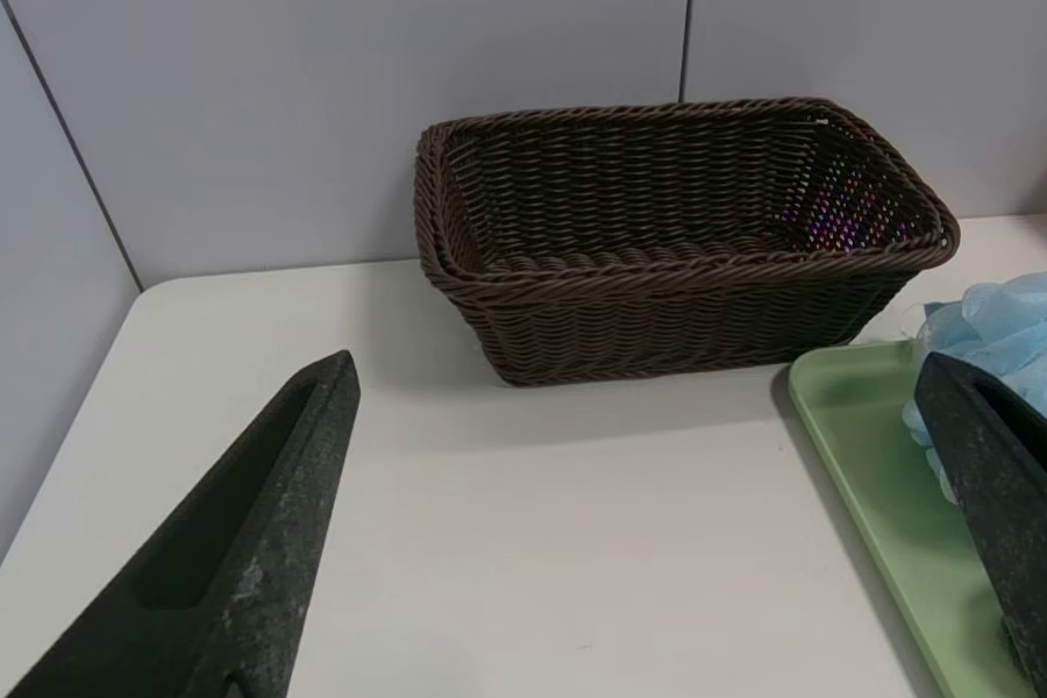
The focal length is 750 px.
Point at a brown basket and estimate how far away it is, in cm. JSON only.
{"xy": [656, 240], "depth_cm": 56.8}
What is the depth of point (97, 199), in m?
0.51
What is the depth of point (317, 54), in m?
0.47
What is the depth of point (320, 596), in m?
0.36
